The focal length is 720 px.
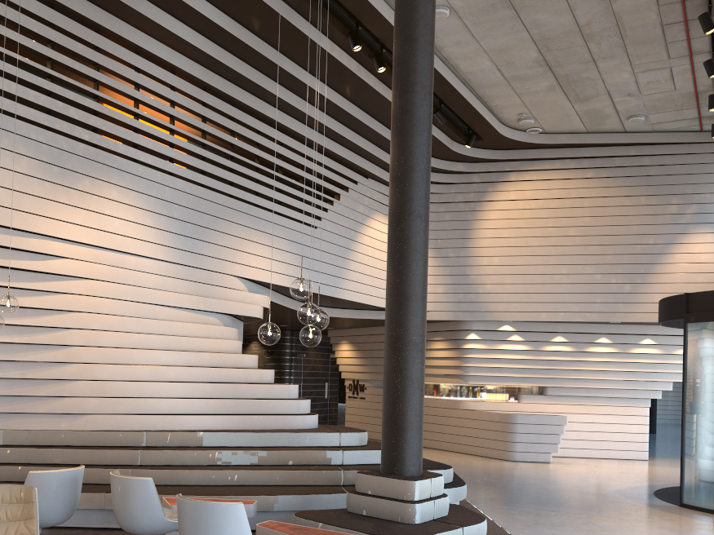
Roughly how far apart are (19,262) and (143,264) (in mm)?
1589

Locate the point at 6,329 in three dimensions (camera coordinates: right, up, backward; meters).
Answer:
(-3.51, -0.61, -7.07)

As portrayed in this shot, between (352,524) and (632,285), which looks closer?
(352,524)

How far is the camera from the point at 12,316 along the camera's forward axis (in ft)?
23.2

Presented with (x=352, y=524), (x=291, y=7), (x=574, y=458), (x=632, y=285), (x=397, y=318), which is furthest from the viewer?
(x=574, y=458)

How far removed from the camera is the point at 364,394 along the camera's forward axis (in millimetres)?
17520

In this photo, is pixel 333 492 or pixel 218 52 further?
pixel 218 52

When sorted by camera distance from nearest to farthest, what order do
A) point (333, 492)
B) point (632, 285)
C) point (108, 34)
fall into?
point (333, 492) → point (108, 34) → point (632, 285)

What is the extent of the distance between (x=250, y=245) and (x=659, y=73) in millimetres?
6526

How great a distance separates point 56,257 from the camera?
7318 mm

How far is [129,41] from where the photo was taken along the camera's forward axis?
8338mm

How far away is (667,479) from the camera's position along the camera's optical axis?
38.3 feet

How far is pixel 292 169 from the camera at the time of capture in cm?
1135

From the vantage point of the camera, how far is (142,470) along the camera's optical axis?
23.4ft

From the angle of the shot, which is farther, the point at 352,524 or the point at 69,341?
the point at 69,341

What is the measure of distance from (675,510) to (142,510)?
6770mm

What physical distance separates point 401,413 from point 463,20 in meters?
5.67

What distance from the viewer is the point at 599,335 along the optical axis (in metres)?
14.3

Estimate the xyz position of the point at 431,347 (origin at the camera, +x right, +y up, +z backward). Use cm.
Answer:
(159, -170, -1534)

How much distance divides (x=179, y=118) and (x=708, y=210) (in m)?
9.54

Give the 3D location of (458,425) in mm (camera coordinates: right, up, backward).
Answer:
(2122, -3296, -14843)

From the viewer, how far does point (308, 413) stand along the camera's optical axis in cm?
892

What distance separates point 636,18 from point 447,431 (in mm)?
8691
